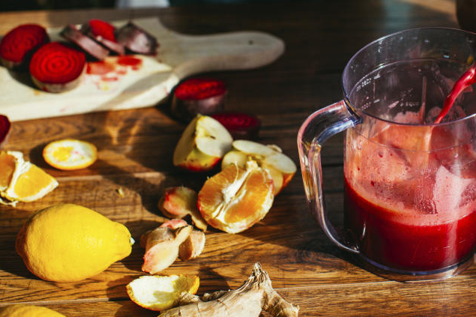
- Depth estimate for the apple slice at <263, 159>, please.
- 82.3 cm.
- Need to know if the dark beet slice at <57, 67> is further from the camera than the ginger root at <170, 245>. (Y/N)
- Y.
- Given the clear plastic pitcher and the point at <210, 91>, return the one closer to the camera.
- The clear plastic pitcher.
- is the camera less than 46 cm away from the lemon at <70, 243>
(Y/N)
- N.
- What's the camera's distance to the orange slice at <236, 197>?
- 78.5 cm.
